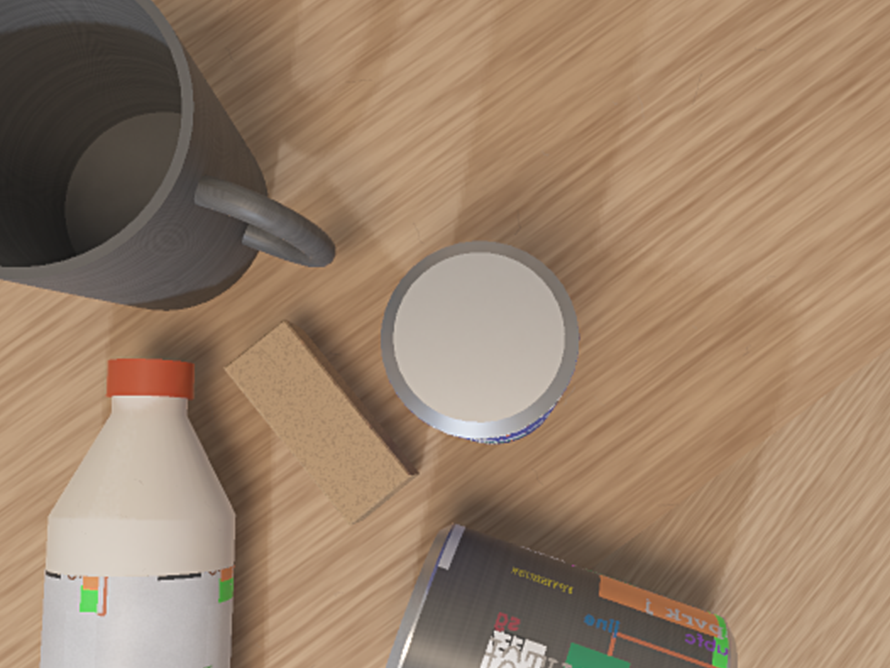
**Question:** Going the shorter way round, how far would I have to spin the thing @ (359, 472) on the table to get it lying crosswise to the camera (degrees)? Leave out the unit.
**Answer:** 51

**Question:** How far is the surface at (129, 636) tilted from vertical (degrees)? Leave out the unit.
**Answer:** 74

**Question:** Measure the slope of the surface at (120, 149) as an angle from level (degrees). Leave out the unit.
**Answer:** 0

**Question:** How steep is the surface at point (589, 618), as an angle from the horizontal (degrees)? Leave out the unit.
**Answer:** 43

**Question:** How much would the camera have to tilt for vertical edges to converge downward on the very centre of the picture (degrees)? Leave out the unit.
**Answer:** 9

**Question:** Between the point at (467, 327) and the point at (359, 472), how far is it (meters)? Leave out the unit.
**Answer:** 0.12

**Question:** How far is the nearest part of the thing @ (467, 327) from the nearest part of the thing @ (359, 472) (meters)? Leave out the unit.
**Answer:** 0.02

